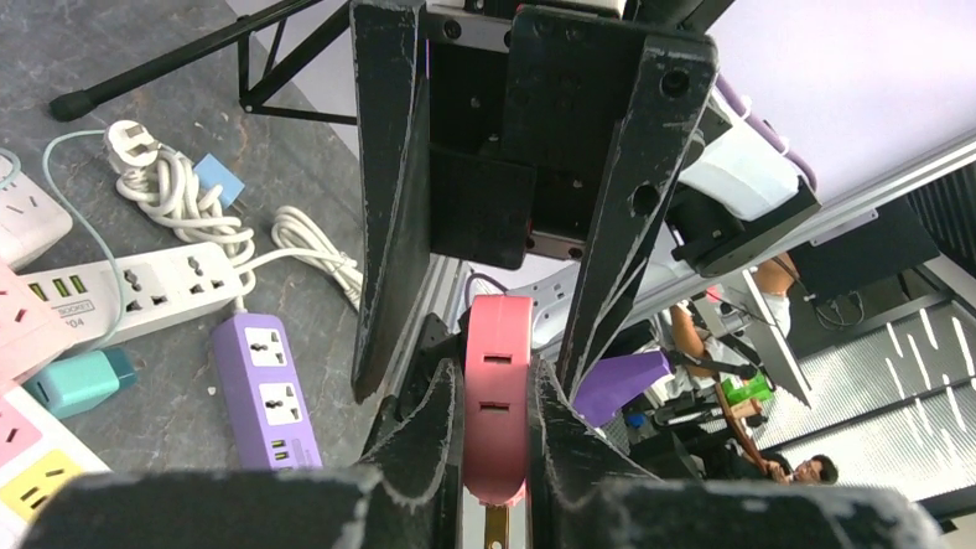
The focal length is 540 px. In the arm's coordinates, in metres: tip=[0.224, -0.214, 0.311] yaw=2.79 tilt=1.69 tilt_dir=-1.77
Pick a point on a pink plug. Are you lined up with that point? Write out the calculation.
Pink plug: pixel (497, 360)
Where the gripper would land, going straight down: below the picture
Error right in the picture ≈ -0.016 m
Error up in the picture ≈ -0.018 m, ignoring height (the point only appears above the landing spot because of the viewpoint)
Picture right, in the arm's axes = (cos(yaw), sin(yaw)) = (cos(2.79), sin(2.79)) = (-0.939, 0.344)
Picture up, in the arm's axes = (-sin(yaw), cos(yaw)) = (-0.344, -0.939)
Move = error right * picture right + error up * picture up = -0.016 * (-0.939, 0.344) + (-0.018) * (-0.344, -0.939) = (0.021, 0.011) m
New position = tip + move = (0.224, -0.214) + (0.021, 0.011) = (0.245, -0.203) m
Length of the move = sqrt(0.021^2 + 0.011^2) = 0.024 m
Lined up (within 0.02 m)? 0.024 >= 0.02, so no
